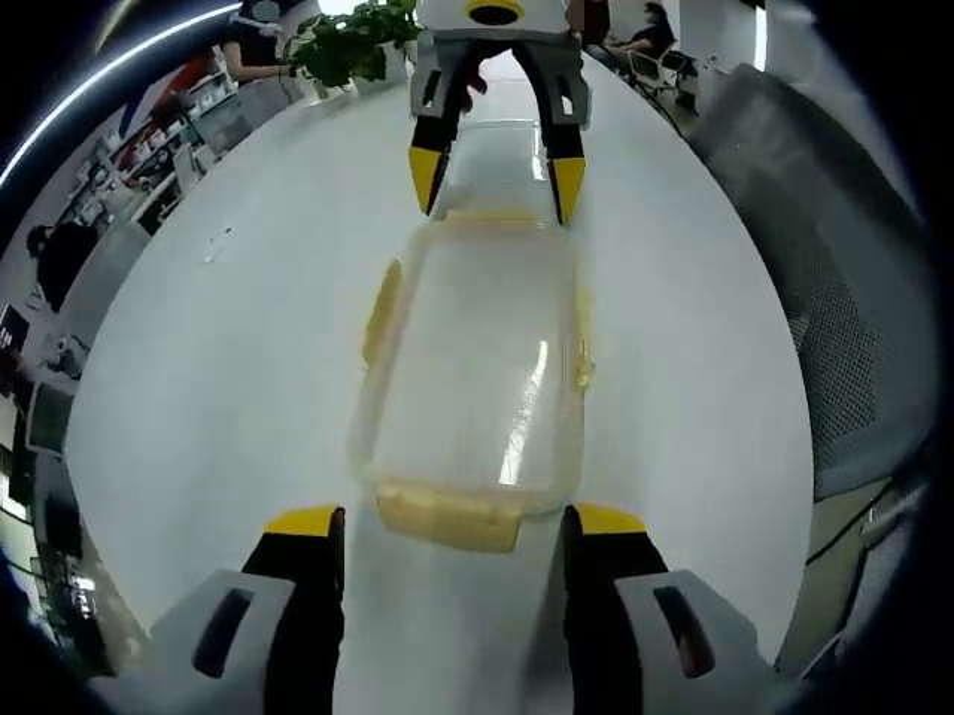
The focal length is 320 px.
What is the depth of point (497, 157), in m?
0.260
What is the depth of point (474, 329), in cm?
17.2
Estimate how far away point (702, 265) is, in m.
0.171
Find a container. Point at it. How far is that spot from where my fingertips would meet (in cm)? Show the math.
Where the fingertips would meet: at (463, 483), depth: about 12.4 cm
Container: at (465, 447), depth: about 14.5 cm
Forward = object depth - fingertip depth = 14.5 - 12.4 = 2.1 cm
Right of the fingertips: about 0.1 cm
Down from the fingertips: about -1.0 cm
Distance = sqrt(forward^2 + right^2 + down^2) = sqrt(2.1^2 + 0.1^2 + (-1.0)^2) = 2.3 cm
